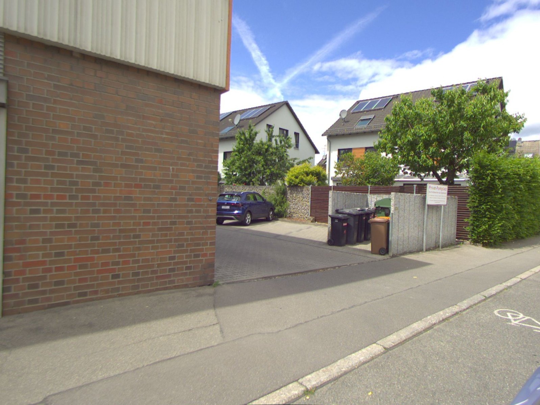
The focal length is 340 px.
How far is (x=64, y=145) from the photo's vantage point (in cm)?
410

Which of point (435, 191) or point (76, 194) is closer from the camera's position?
point (76, 194)

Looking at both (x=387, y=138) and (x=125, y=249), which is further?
(x=387, y=138)

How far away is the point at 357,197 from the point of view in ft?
40.8

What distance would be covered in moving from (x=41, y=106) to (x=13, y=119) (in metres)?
0.30

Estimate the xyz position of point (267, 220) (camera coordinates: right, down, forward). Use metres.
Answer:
(-0.11, 0.93, 17.72)

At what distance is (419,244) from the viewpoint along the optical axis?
947 cm

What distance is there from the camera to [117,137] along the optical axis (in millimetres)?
4433

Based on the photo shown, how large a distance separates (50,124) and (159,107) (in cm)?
132

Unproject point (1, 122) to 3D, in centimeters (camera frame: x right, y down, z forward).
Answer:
(-282, -81, 362)

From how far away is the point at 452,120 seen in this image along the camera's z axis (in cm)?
1160

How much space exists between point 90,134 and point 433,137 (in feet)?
37.9

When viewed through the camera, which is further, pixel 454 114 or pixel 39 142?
pixel 454 114

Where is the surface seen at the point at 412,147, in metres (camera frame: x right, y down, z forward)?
(5.58, -2.06, 12.85)

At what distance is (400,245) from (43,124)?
8.04 m

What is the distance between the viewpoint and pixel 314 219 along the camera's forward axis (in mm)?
16897

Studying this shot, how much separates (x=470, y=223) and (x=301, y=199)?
28.0 feet

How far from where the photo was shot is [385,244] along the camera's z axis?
28.2 ft

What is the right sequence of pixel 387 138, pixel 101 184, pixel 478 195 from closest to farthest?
pixel 101 184 < pixel 478 195 < pixel 387 138

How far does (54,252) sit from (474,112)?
1214 centimetres

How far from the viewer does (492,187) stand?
10.5 m

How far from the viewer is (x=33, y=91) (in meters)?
3.90

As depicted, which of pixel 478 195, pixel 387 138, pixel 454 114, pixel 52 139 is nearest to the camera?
pixel 52 139
